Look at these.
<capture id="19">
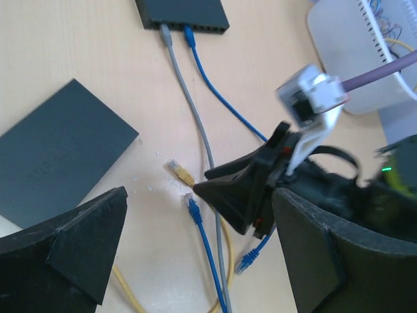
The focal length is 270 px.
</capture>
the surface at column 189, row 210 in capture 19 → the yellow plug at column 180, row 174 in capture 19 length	5.1 centimetres
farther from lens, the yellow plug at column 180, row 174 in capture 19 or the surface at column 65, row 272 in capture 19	the yellow plug at column 180, row 174 in capture 19
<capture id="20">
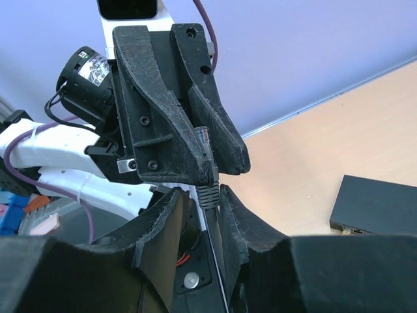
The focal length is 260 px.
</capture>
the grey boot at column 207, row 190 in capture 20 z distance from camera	13.3 centimetres
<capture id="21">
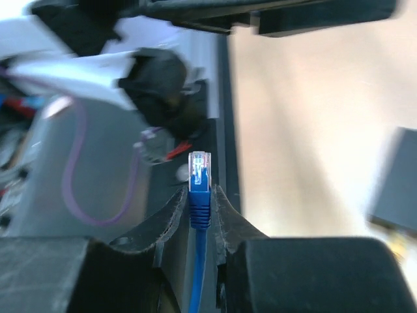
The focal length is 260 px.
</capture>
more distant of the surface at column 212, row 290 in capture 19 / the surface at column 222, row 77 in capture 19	the surface at column 222, row 77 in capture 19
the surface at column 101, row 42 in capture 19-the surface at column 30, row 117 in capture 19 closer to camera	the surface at column 30, row 117 in capture 19
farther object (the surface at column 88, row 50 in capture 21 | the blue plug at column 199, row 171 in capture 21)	the surface at column 88, row 50 in capture 21
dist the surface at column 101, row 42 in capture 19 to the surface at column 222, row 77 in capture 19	20.0 centimetres
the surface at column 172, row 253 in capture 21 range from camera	7.6 centimetres
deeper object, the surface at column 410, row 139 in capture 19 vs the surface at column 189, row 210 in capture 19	the surface at column 189, row 210 in capture 19
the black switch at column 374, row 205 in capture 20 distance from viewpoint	40.4 centimetres
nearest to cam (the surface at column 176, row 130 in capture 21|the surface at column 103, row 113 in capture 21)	the surface at column 176, row 130 in capture 21
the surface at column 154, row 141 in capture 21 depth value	45.3 centimetres
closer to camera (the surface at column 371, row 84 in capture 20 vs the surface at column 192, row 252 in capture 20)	the surface at column 192, row 252 in capture 20
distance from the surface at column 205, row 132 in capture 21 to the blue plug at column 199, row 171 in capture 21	26.7 centimetres
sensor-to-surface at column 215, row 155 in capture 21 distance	37.4 centimetres
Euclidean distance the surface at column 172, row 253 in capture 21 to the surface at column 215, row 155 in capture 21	30.0 centimetres
